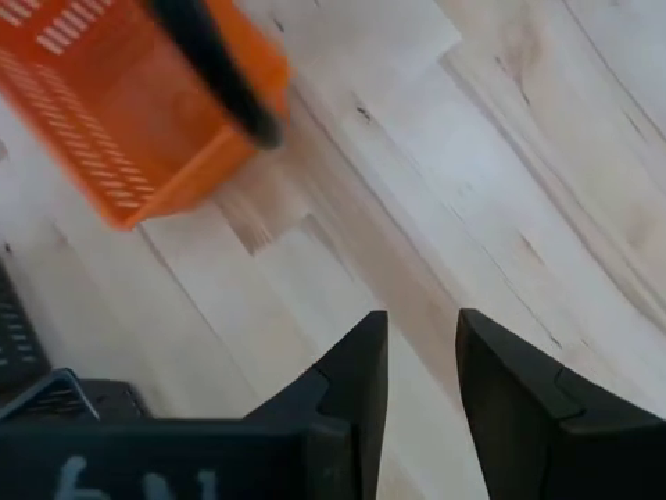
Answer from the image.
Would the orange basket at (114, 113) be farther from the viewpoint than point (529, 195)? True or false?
true
